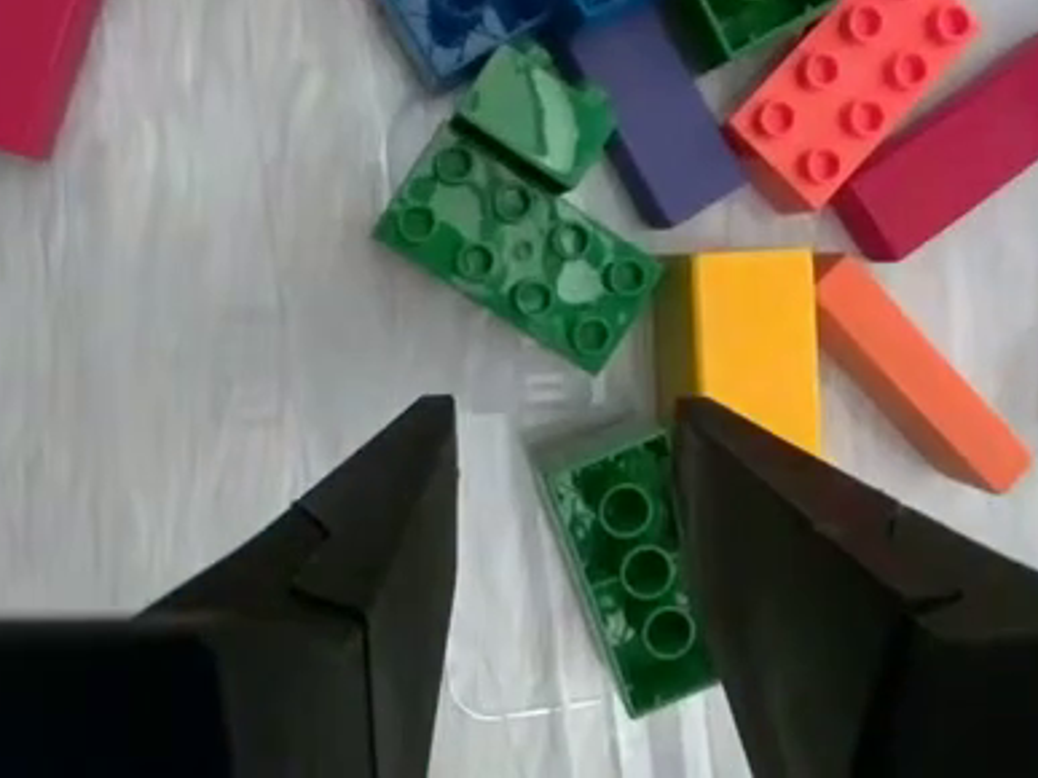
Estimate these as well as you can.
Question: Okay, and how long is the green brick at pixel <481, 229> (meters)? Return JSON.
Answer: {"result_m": 0.063}

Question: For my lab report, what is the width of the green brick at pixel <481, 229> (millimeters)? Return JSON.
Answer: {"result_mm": 29}

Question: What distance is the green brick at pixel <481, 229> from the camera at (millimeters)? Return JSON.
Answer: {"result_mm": 202}

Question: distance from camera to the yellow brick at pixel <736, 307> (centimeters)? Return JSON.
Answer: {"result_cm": 19.9}

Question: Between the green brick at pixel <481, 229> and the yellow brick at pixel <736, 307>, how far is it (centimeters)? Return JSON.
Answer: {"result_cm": 6.1}

